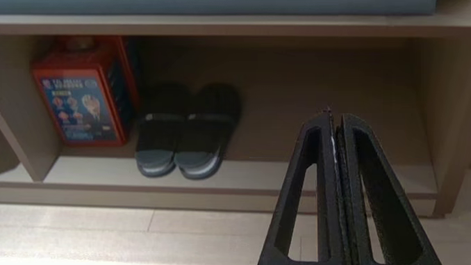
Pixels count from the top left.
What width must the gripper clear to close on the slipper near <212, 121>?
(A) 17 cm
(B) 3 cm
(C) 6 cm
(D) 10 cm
D
